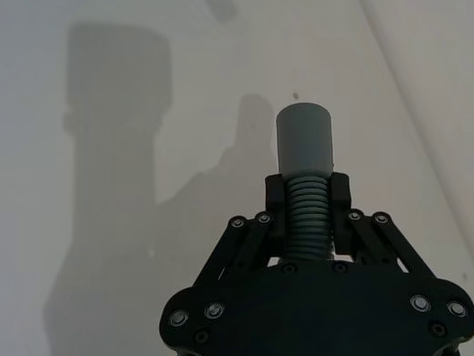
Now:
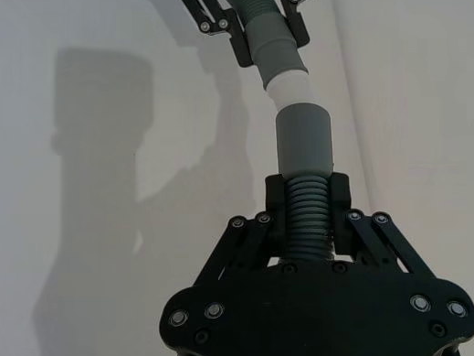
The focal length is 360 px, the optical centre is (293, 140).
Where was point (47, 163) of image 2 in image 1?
[2, 89]
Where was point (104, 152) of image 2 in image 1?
[64, 66]
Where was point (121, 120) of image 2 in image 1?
[72, 27]
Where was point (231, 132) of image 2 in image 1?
[204, 18]
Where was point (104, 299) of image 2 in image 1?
[121, 212]
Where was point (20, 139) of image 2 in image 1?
out of view
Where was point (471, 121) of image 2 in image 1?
out of view
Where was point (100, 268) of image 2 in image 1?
[105, 184]
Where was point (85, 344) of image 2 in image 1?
[117, 256]
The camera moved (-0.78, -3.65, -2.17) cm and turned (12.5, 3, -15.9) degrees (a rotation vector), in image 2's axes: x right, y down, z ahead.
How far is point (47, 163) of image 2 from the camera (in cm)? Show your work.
Match in image 1: (2, 89)
Lens distortion: small
Without the rotation = (2, 89) rotated by (-12.5, -3, 15.9) degrees = (-5, 85)
Shift in y = 85 − 163 = -78 px
Pixels from centre = 85 − 140 = -55 px
Depth = (focal length × move down − pixels from centre × move ahead) / shift = (360 × (-3.65) − (-55) × (-2.17)) / (-78) = (-1314 − 119.35) / (-78) = -1433.35 / (-78) = 18.4 cm
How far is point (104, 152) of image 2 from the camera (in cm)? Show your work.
Match in image 1: (64, 66)
Lens distortion: small
Without the rotation = (64, 66) rotated by (-12.5, -3, 15.9) degrees = (65, 82)
Shift in y = 82 − 152 = -70 px
Pixels from centre = 82 − 140 = -58 px
Depth = (focal length × move down − pixels from centre × move ahead) / shift = (360 × (-3.65) − (-58) × (-2.17)) / (-70) = (-1314 − 125.86) / (-70) = -1439.86 / (-70) = 20.6 cm
